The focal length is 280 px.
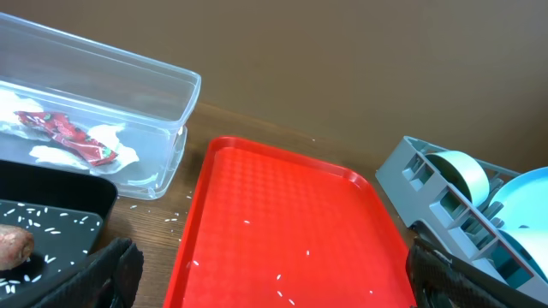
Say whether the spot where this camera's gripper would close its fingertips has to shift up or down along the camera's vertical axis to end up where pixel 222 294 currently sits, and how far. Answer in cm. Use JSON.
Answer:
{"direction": "down", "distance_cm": 9.6}

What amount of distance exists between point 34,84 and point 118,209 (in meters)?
0.278

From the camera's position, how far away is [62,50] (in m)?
0.385

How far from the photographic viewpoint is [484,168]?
0.604m

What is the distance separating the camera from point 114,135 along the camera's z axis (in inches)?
11.40

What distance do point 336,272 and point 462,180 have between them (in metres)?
0.254

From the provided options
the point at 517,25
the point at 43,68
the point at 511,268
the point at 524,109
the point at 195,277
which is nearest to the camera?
the point at 195,277

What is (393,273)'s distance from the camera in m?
0.357

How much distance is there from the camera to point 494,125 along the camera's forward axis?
2.141 ft

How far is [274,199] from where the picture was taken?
15.78 inches

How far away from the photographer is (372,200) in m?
0.479

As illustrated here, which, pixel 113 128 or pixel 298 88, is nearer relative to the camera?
pixel 113 128

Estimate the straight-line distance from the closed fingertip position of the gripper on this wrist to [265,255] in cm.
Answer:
23.0

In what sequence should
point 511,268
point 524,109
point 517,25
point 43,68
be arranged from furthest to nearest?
point 524,109
point 517,25
point 43,68
point 511,268

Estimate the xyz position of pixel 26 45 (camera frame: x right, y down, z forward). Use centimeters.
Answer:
(-34.2, -15.0, 37.9)

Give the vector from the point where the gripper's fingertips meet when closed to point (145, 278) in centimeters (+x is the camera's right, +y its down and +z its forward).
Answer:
(-11.4, 7.7, 15.1)

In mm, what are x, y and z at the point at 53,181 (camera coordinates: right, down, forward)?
(-209, 25, 260)

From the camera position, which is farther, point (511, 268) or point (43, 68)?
point (43, 68)

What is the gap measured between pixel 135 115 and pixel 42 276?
0.491 ft

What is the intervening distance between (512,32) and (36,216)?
2.644 ft

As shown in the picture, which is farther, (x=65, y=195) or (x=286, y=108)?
(x=286, y=108)

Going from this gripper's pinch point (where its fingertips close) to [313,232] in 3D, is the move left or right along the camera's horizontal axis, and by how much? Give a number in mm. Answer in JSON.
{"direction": "right", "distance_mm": 53}

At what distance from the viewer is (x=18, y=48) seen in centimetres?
38.0

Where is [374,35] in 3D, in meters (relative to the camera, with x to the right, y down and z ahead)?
(0.193, -0.232, 0.535)

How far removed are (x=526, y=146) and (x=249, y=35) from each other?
726 mm

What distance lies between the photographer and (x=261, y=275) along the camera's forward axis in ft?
0.943

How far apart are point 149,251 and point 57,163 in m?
0.142
